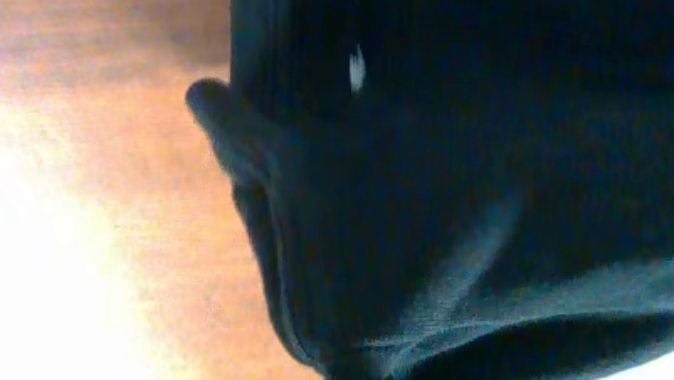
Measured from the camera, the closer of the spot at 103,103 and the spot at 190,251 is the spot at 103,103.
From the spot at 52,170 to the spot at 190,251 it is 0.065 metres.
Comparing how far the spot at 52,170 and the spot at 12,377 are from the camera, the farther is the spot at 12,377.
